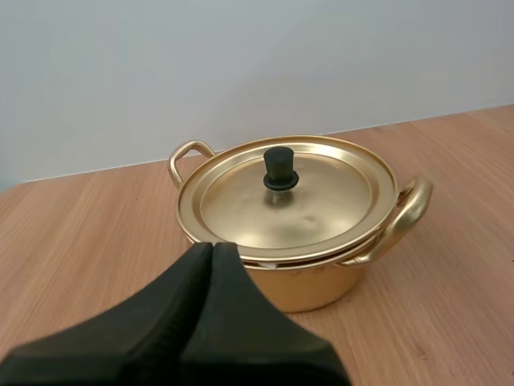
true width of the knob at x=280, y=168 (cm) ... 1.9
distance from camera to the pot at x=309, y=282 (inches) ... 8.6
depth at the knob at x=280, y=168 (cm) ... 24.7
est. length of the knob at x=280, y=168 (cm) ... 3.2
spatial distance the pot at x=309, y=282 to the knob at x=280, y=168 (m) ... 0.079
